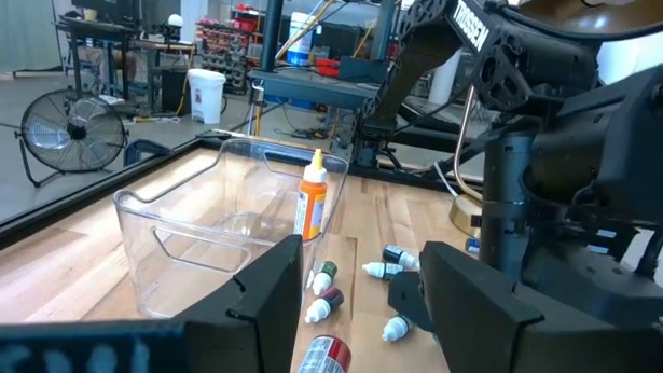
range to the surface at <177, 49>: 2.07 m.
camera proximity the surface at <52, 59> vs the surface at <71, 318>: The surface at <71, 318>.
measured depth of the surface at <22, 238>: 0.31 m.
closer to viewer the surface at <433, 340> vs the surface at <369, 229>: The surface at <433, 340>.
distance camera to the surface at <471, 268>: 0.08 m.
